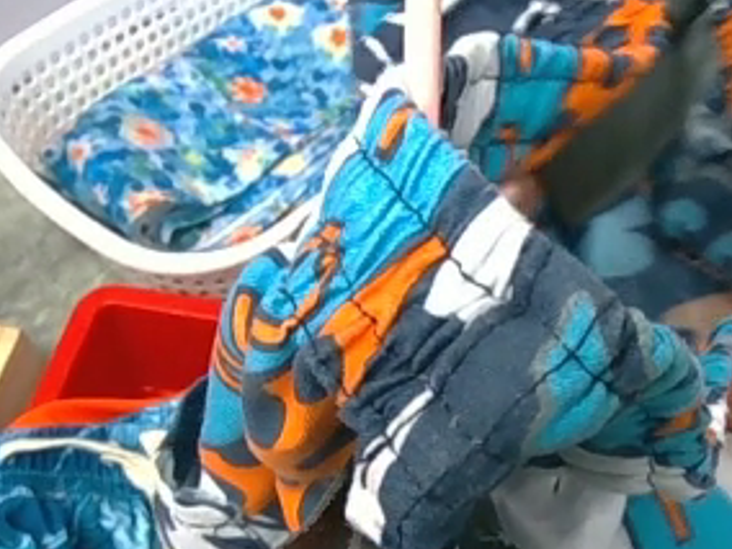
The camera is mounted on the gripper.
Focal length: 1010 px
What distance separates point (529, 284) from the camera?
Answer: About 10.0 cm.
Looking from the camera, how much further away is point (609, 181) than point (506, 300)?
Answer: About 10.8 cm.
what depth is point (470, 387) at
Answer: About 10.0 cm.
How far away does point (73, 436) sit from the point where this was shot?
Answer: About 48.1 cm.
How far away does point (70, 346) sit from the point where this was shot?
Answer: About 52.9 cm.
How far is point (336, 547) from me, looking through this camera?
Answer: About 10.0 cm.
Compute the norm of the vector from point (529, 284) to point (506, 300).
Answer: About 0.3 cm.
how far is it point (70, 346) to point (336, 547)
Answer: About 45.3 cm.
